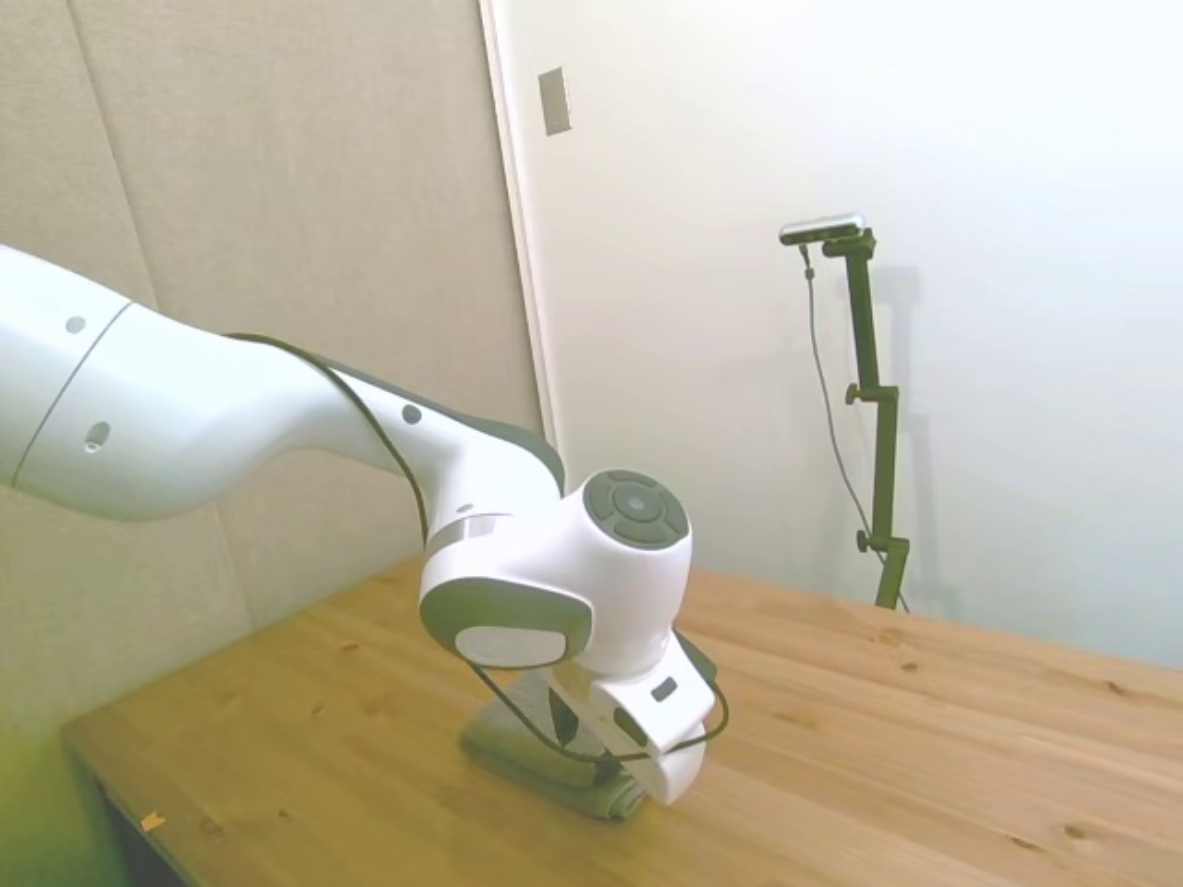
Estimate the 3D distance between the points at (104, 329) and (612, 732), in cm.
44.1
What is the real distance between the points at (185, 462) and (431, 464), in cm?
18.6
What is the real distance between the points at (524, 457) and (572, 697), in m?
0.22
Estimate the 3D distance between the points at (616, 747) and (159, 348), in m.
0.43
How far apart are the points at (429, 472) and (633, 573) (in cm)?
17.9
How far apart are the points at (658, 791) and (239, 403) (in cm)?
41.0
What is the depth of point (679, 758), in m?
0.52
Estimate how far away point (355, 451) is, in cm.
49.9
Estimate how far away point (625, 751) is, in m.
0.57
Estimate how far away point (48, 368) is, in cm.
32.6
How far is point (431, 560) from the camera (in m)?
0.47
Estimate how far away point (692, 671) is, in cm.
53.4
